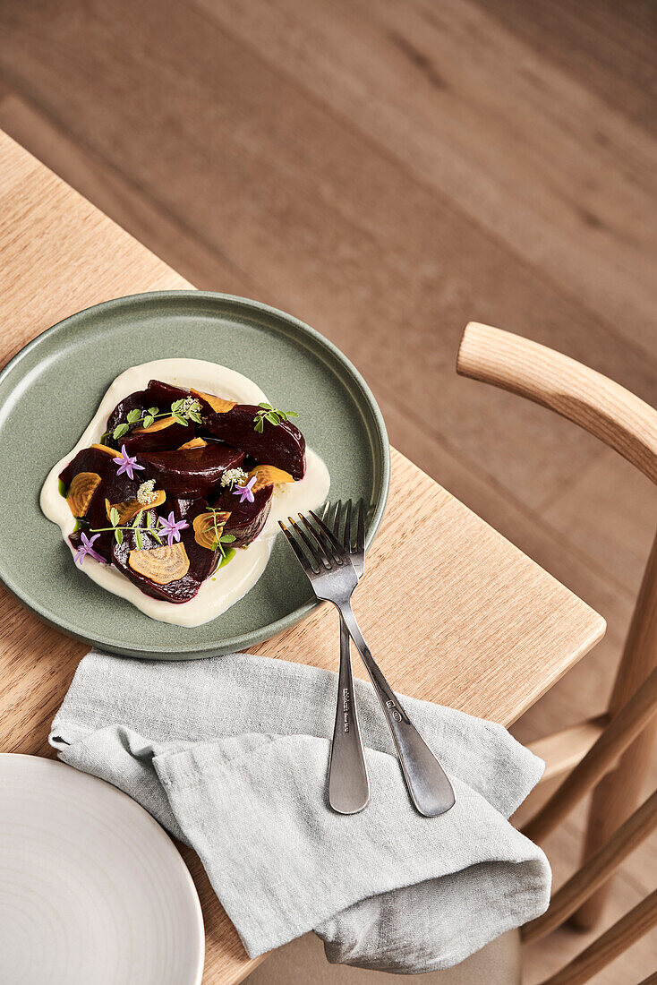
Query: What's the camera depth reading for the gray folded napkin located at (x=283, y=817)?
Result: It's 0.764m away.
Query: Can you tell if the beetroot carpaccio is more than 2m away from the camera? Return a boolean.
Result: False
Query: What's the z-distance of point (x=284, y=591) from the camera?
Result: The camera is 0.833m from point (x=284, y=591).
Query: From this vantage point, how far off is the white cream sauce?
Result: Roughly 0.834m from the viewpoint.
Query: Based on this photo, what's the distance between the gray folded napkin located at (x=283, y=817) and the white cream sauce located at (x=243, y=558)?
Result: roughly 0.164m
